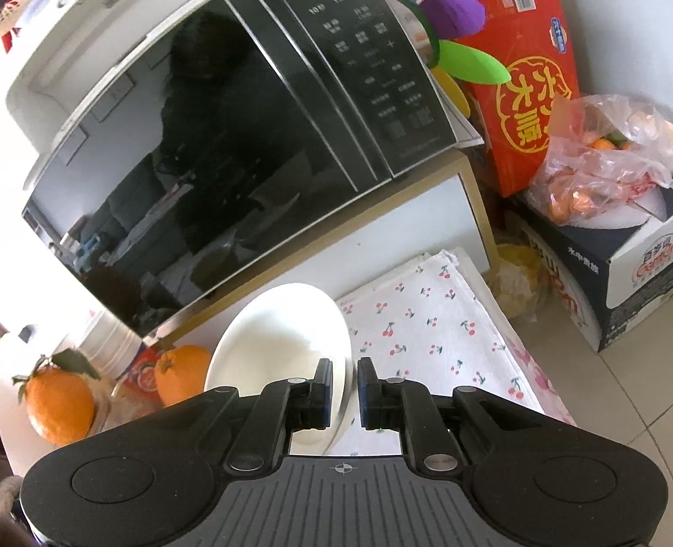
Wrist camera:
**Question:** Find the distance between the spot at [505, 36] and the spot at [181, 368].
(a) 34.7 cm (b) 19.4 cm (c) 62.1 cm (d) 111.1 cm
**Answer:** c

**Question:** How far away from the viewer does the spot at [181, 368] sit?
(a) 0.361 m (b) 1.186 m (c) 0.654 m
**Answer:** a

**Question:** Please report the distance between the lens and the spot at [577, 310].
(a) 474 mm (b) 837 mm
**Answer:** a

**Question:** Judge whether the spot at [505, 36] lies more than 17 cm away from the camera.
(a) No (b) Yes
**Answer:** b

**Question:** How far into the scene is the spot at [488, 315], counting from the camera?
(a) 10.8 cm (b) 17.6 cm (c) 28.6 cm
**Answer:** c

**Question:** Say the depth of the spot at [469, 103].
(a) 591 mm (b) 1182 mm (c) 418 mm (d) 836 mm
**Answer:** c

